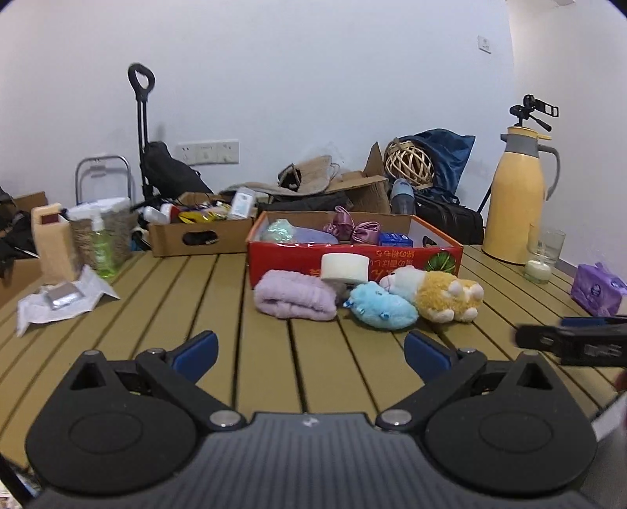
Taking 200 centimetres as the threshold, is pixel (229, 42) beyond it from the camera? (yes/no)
no

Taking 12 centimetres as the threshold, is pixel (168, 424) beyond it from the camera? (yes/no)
no

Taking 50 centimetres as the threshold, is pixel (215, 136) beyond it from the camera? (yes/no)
yes

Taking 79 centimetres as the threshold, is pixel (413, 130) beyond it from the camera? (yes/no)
yes

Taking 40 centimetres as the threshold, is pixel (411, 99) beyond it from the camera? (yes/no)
yes

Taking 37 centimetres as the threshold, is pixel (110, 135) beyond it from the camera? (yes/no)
yes

